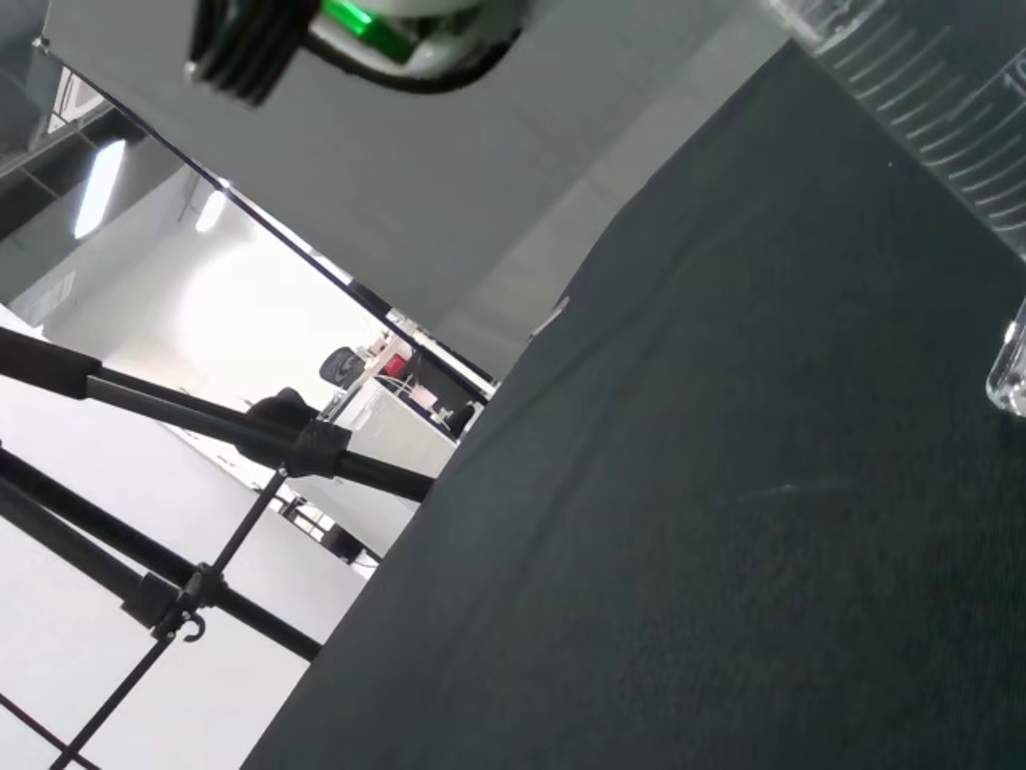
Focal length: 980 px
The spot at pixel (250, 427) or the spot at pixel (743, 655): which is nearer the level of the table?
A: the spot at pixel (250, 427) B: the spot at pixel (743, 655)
B: the spot at pixel (743, 655)
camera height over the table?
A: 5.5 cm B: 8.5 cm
B: 8.5 cm
